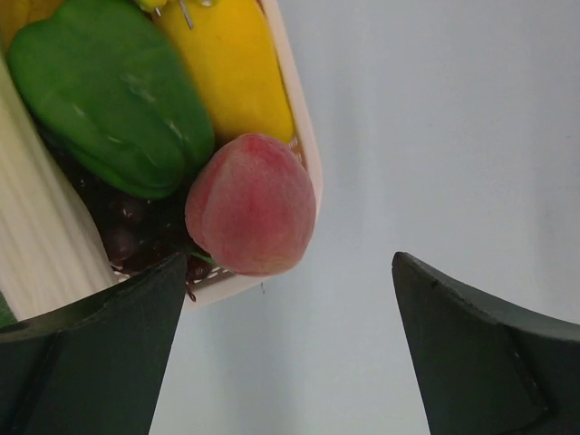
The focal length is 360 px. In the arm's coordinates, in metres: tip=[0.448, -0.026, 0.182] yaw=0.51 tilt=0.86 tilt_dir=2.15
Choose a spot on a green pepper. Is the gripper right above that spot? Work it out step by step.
Green pepper: at (110, 91)
Going straight down, the gripper lands at: (295, 252)
Error right in the image ≈ -0.082 m
Error up in the image ≈ 0.076 m
Image right, in the arm's axes = (cos(yaw), sin(yaw)) = (cos(0.51), sin(0.51)) = (0.873, 0.488)
Image up, in the arm's axes = (-sin(yaw), cos(yaw)) = (-0.488, 0.873)
Move = error right * image right + error up * image up = -0.082 * (0.873, 0.488) + 0.076 * (-0.488, 0.873) = (-0.109, 0.026) m
New position = tip + move = (0.448, -0.026) + (-0.109, 0.026) = (0.339, 0.000) m
Length of the move = sqrt((-0.109)^2 + 0.026^2) = 0.112 m
Lined up (within 0.02 m)? 0.112 >= 0.02, so no
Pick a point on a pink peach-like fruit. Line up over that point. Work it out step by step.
Pink peach-like fruit: at (250, 205)
Going straight down, the gripper lands at: (295, 252)
Error right in the image ≈ -0.021 m
Error up in the image ≈ 0.024 m
Image right, in the arm's axes = (cos(yaw), sin(yaw)) = (cos(0.51), sin(0.51)) = (0.873, 0.488)
Image up, in the arm's axes = (-sin(yaw), cos(yaw)) = (-0.488, 0.873)
Move = error right * image right + error up * image up = -0.021 * (0.873, 0.488) + 0.024 * (-0.488, 0.873) = (-0.030, 0.011) m
New position = tip + move = (0.448, -0.026) + (-0.030, 0.011) = (0.418, -0.015) m
Length of the move = sqrt((-0.030)^2 + 0.011^2) = 0.032 m
Lined up before moving (within 0.02 m)? 0.032 >= 0.02, so no
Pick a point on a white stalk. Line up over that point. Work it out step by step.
White stalk: at (36, 236)
Going straight down, the gripper lands at: (295, 252)
Error right in the image ≈ -0.113 m
Error up in the image ≈ 0.011 m
Image right, in the arm's axes = (cos(yaw), sin(yaw)) = (cos(0.51), sin(0.51)) = (0.873, 0.488)
Image up, in the arm's axes = (-sin(yaw), cos(yaw)) = (-0.488, 0.873)
Move = error right * image right + error up * image up = -0.113 * (0.873, 0.488) + 0.011 * (-0.488, 0.873) = (-0.104, -0.046) m
New position = tip + move = (0.448, -0.026) + (-0.104, -0.046) = (0.344, -0.072) m
Length of the move = sqrt((-0.104)^2 + (-0.046)^2) = 0.114 m
Lined up before moving (within 0.02 m)? 0.114 >= 0.02, so no
